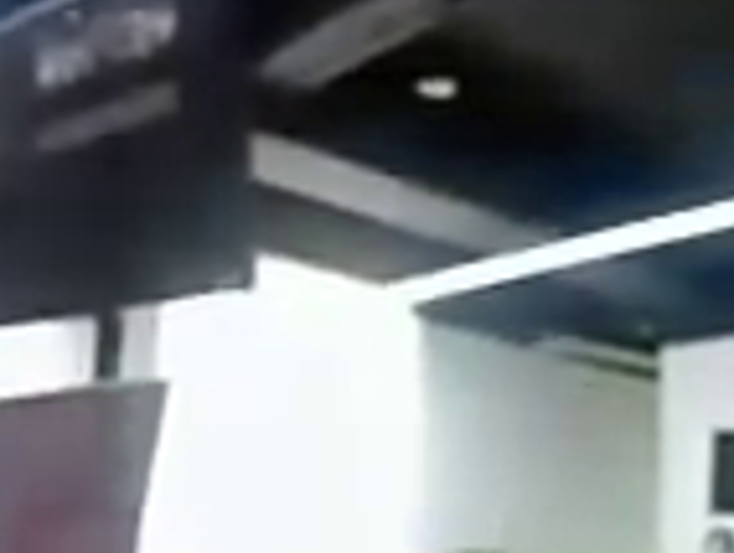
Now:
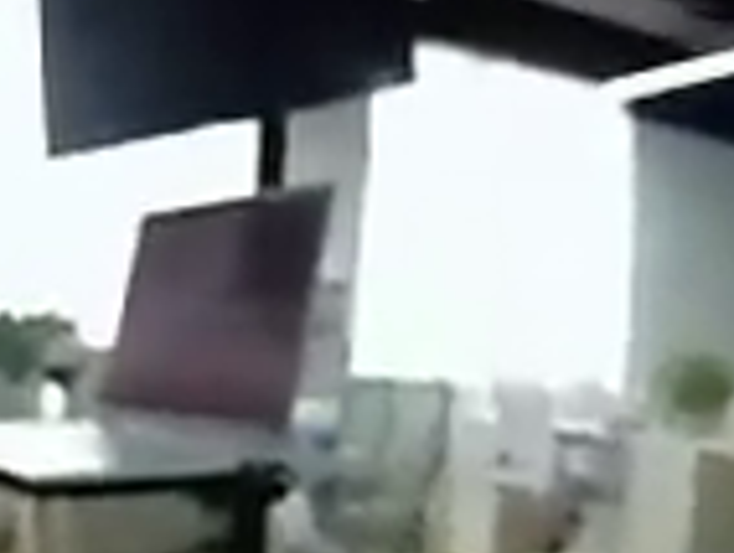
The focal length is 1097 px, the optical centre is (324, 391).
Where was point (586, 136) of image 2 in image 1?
[376, 337]
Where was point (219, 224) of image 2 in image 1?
[60, 411]
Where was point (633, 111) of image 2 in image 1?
[421, 313]
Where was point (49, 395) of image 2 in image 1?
out of view
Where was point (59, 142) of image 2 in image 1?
out of view
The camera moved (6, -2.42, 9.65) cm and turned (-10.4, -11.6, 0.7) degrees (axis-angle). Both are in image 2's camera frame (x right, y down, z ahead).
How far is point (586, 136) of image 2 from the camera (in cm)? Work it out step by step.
Same point in image 1: (376, 337)
Lens distortion: too large to triangulate
Depth ≈ 587.2 cm
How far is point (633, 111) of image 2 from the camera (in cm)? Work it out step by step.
Same point in image 1: (421, 313)
Lens distortion: too large to triangulate
Depth ≈ 586.9 cm
